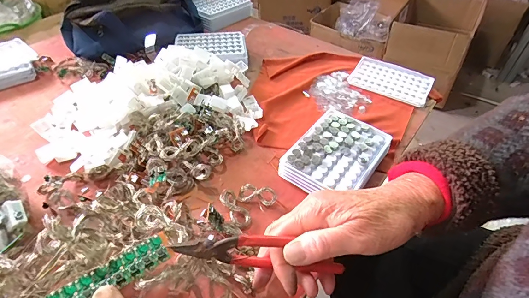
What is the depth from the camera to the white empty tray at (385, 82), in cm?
53.8
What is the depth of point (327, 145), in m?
0.386
